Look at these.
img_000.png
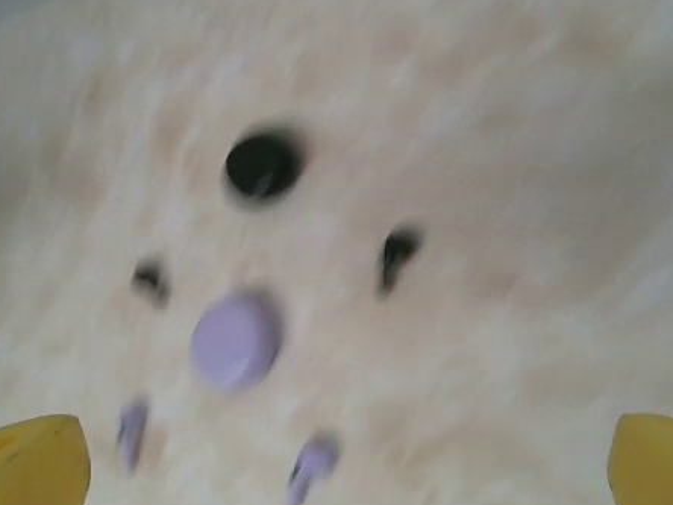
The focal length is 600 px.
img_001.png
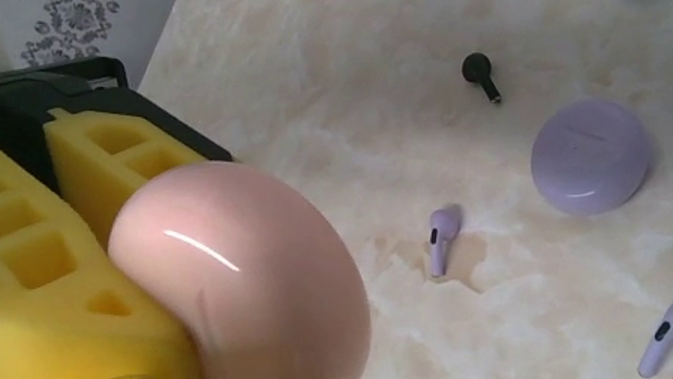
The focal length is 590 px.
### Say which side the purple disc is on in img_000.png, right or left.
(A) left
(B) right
A

